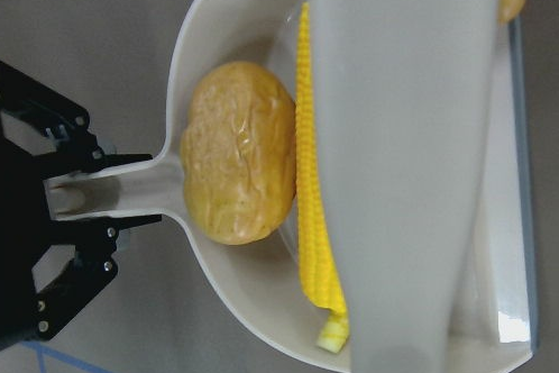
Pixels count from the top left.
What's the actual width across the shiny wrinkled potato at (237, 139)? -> 6.1 centimeters.
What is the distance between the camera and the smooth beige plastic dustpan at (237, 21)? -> 27.4 centimeters.
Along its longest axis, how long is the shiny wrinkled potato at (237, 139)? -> 9.0 centimeters.
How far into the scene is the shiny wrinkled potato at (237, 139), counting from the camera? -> 25.3 centimeters.
